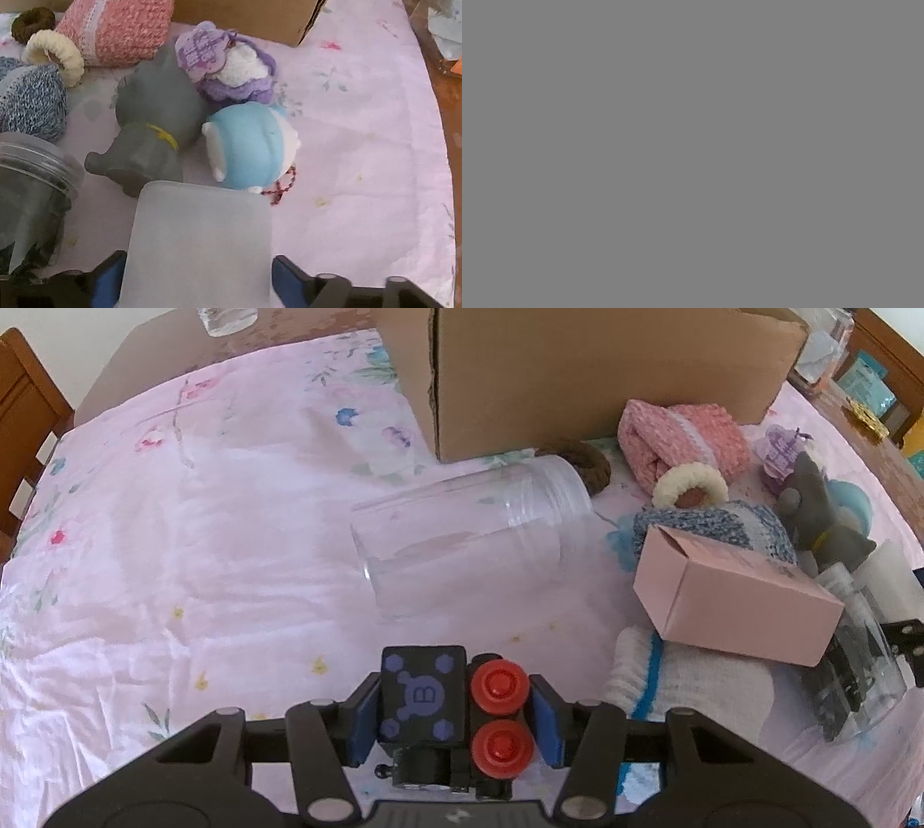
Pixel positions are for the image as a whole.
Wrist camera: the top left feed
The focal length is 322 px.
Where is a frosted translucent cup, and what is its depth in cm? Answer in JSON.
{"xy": [197, 260], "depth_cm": 12.1}
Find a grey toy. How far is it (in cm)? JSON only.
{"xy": [156, 122], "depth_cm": 15.1}
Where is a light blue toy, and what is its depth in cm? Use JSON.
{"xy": [251, 148], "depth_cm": 14.8}
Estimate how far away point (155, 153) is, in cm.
14.4
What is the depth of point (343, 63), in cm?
23.2
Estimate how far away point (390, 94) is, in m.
0.225
